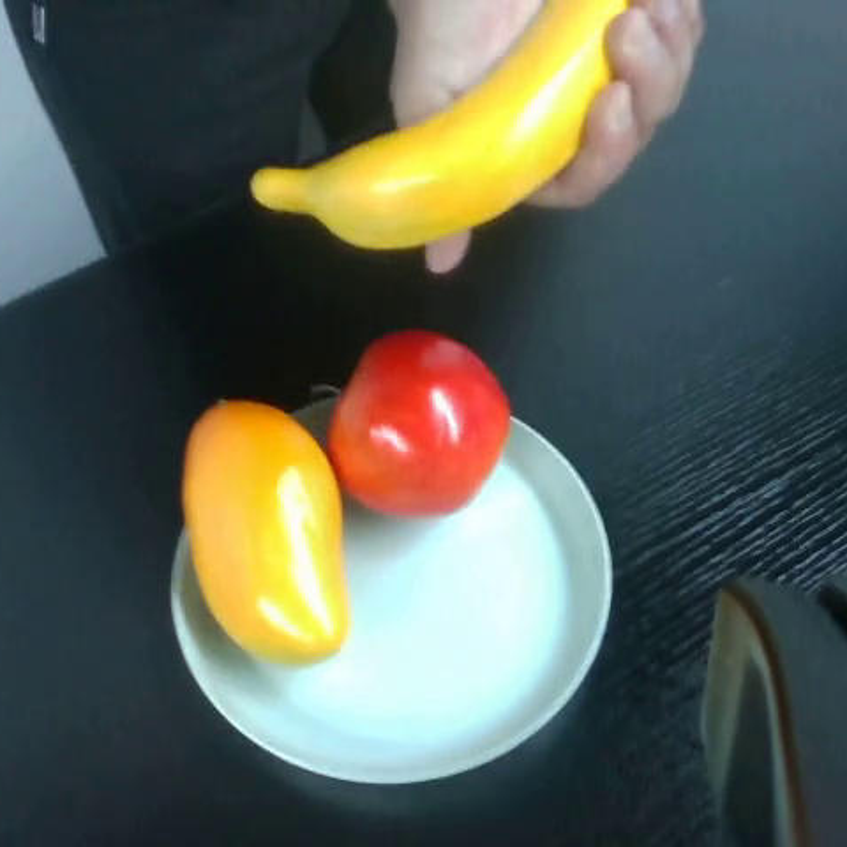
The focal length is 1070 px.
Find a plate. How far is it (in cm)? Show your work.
Pixel: (539, 655)
Opposite edges: (203, 692), (610, 555)
Size in pixels = √((610 - 203)² + (692 - 555)²) = 429 px
Actual size ≈ 17.5 cm
Depth = focal length · actual size / size in pixels = 1070 · 17.5 / 429 = 43.6 cm
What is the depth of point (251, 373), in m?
0.535
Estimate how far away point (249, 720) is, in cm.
42.3
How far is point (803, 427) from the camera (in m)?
0.488
